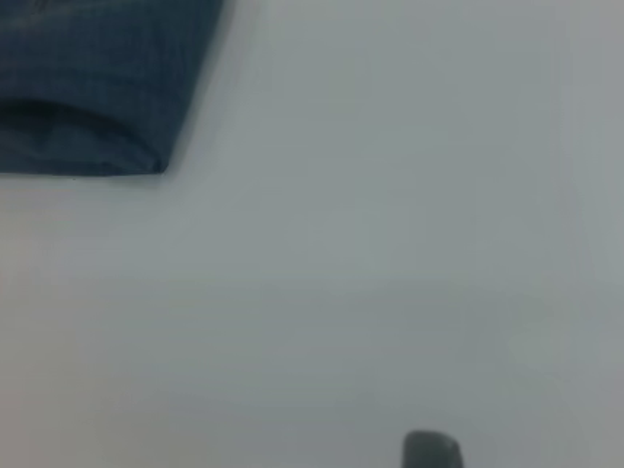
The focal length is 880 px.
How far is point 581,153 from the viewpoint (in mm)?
529

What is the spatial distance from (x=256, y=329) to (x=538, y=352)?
0.487ft

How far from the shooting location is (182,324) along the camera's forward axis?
476 mm

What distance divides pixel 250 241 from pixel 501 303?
0.473 ft

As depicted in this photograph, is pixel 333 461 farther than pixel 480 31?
No

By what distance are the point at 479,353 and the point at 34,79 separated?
287 millimetres

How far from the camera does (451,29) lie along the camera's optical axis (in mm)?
598

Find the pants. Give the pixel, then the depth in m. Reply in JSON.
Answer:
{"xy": [51, 37], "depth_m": 0.525}

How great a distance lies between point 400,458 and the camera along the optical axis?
16.78 inches

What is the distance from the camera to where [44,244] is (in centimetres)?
51.2

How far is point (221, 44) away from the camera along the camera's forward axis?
0.602m

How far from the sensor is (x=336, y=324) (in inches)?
18.52

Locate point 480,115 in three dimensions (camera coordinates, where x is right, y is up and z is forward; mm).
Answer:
(105, 74, 552)

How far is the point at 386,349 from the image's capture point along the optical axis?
46.0 centimetres

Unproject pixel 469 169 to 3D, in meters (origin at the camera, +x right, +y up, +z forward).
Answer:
(0.094, 0.039, 0.527)

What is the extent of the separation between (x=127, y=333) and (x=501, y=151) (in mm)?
243
